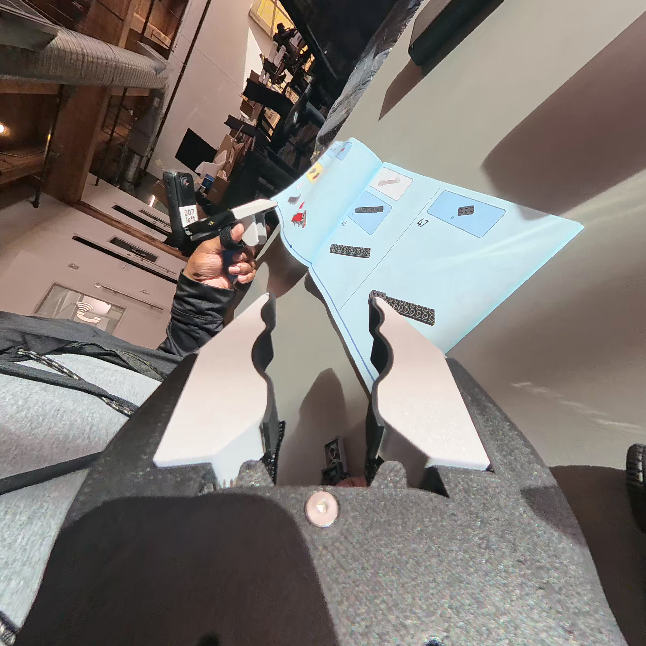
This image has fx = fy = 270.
the depth at point (163, 307)?
Options: 467.7 centimetres | 115.9 centimetres | 232.9 centimetres | 939.3 centimetres
=> 467.7 centimetres
Give the depth of point (552, 31) relative to the camera.
Options: 32.2 centimetres | 16.3 centimetres
=> 16.3 centimetres
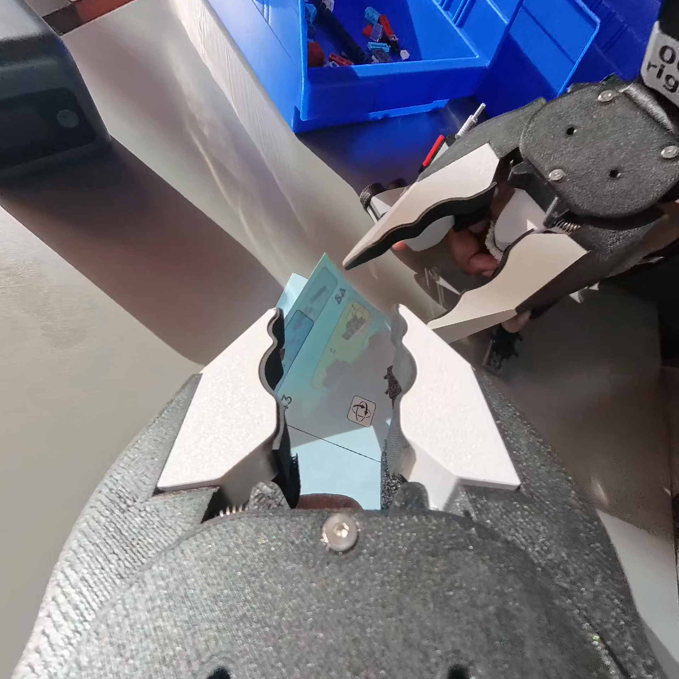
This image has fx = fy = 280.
the depth at point (669, 18)?
Options: 10.1 centimetres | 17.1 centimetres
=> 10.1 centimetres
Give the depth of point (613, 294) relative to the camera.
Options: 6.3 centimetres | 13.6 centimetres | 29.4 centimetres
=> 29.4 centimetres
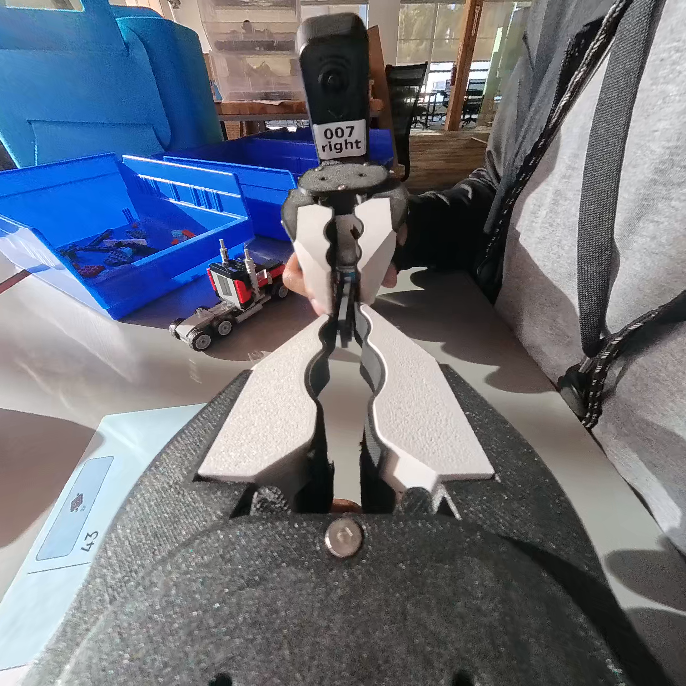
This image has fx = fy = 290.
the depth at point (523, 446)?
Options: 7.0 centimetres | 12.2 centimetres
=> 7.0 centimetres
Give the depth of point (178, 193) relative to the camera.
Options: 9.7 centimetres | 20.4 centimetres | 4.6 centimetres | 43.2 centimetres
=> 43.2 centimetres
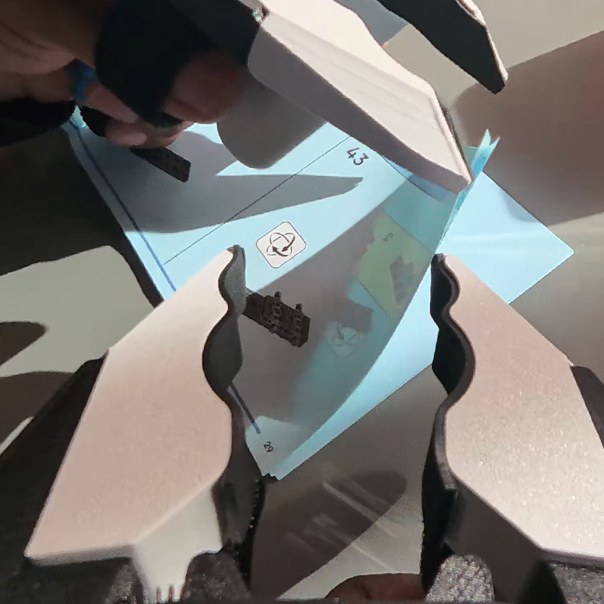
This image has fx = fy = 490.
the depth at point (378, 26)?
Options: 17.0 centimetres | 9.2 centimetres | 5.0 centimetres
=> 17.0 centimetres
Give the depth of point (300, 291) relative to the camera.
Options: 18.5 centimetres | 28.8 centimetres
=> 18.5 centimetres
